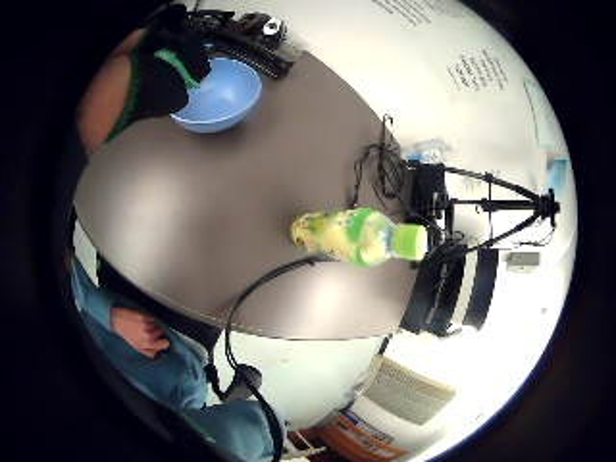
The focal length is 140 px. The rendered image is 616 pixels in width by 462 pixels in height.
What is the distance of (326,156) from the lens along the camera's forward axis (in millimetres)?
310

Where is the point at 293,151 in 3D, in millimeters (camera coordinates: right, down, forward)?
(-38, -142, 270)

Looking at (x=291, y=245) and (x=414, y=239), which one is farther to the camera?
(x=291, y=245)

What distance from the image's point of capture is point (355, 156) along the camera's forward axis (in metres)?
0.357

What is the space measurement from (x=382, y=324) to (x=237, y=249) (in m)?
0.563

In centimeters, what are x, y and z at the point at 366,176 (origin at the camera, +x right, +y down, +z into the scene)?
(15.1, -13.0, 38.2)

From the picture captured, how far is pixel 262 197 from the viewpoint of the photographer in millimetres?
240

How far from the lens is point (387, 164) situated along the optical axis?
43.8 cm

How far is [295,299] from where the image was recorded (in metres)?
0.271

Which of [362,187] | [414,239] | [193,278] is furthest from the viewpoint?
[362,187]

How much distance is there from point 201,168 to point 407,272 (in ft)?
2.408

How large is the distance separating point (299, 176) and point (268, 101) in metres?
0.181

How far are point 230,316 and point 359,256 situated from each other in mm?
221

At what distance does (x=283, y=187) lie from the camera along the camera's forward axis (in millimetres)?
261

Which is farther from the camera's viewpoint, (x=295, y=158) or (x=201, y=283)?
(x=295, y=158)

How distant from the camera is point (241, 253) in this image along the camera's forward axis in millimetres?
220

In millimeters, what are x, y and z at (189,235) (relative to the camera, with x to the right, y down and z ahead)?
(-186, 20, 177)

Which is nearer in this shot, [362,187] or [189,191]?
[189,191]

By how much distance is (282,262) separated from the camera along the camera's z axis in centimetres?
25.7

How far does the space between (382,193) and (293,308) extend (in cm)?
39.7

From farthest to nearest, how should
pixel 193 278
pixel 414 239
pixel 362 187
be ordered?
pixel 362 187 → pixel 193 278 → pixel 414 239

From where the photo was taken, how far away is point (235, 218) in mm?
217

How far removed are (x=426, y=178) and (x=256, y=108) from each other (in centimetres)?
66.3
